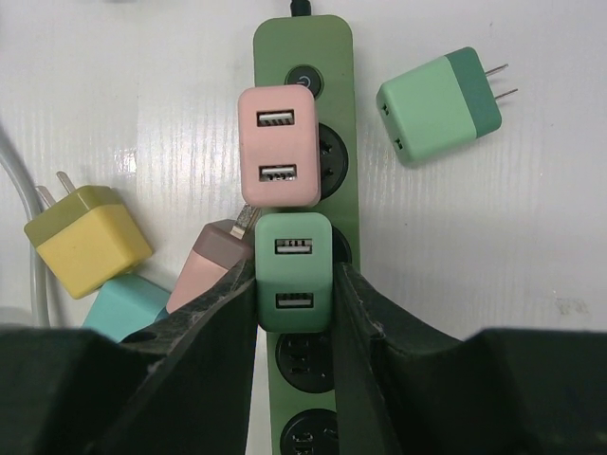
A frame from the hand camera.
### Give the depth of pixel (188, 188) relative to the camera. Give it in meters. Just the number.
0.200

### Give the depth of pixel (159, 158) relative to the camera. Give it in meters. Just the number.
0.200

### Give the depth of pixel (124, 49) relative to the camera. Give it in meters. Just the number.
0.198

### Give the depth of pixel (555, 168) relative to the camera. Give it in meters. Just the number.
0.193

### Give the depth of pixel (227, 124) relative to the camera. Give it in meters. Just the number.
0.198

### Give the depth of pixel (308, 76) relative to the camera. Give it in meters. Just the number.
0.167

